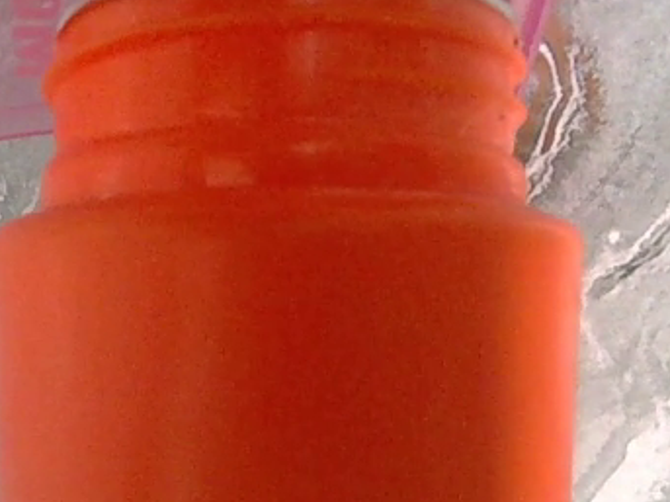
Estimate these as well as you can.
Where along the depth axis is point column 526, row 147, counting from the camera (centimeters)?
10.8
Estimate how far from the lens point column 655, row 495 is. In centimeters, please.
11.7
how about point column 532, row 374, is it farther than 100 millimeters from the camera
no
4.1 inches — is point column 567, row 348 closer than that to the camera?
yes
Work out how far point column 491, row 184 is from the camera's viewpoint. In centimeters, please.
6.6
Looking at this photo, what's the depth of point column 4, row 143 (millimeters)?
138
